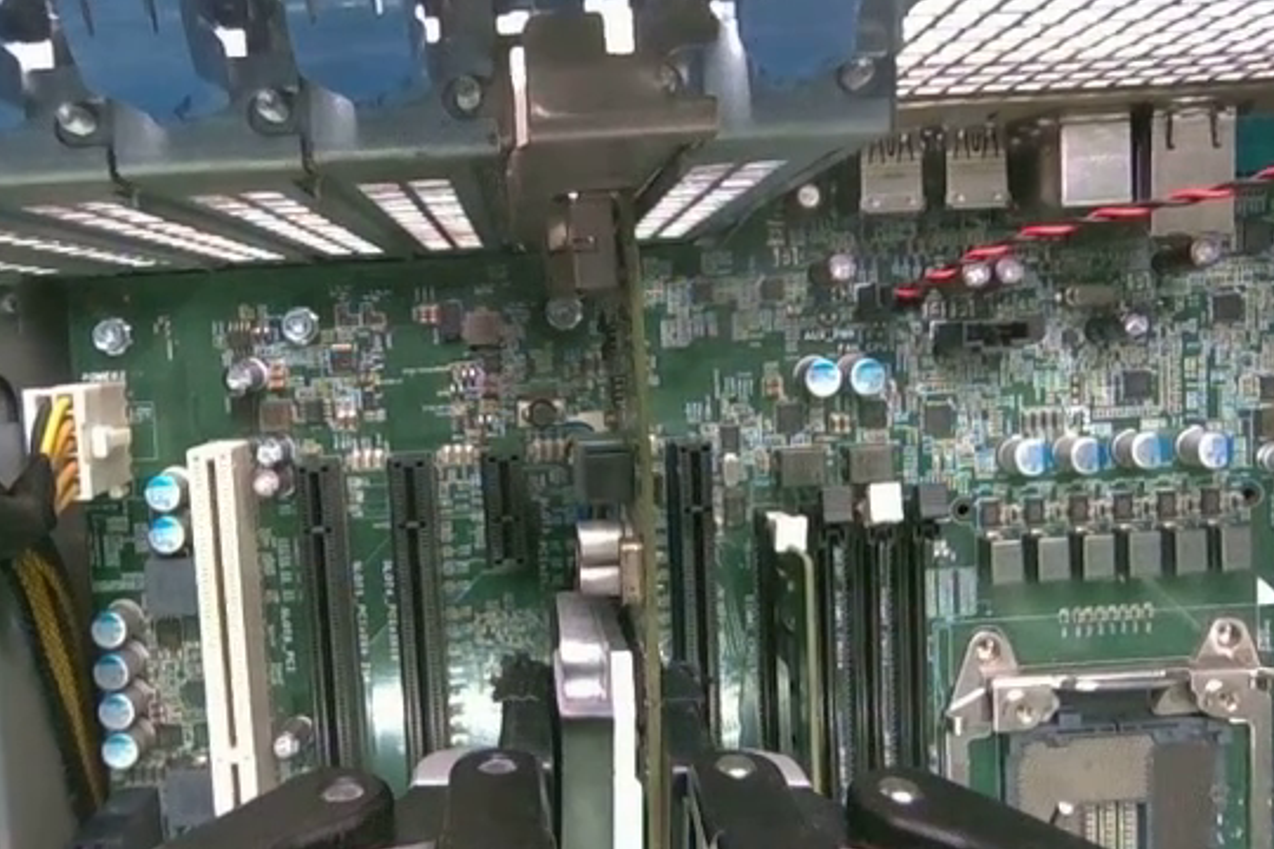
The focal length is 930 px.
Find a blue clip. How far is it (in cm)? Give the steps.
Pixel: (364, 24)
Opposite edges: (294, 39), (417, 18)
Span in pixels = √((417 - 294)² + (39 - 18)²) = 125 px
Actual span ≈ 1.1 cm
Distance from the camera = focal length × actual span / span in pixels = 930 × 1.1 / 125 = 8.2 cm
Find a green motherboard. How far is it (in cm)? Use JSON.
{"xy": [1117, 451], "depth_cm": 20.8}
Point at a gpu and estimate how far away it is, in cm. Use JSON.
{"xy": [595, 758], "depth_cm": 13.8}
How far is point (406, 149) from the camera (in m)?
0.099
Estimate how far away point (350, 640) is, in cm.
20.8
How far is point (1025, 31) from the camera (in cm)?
13.5
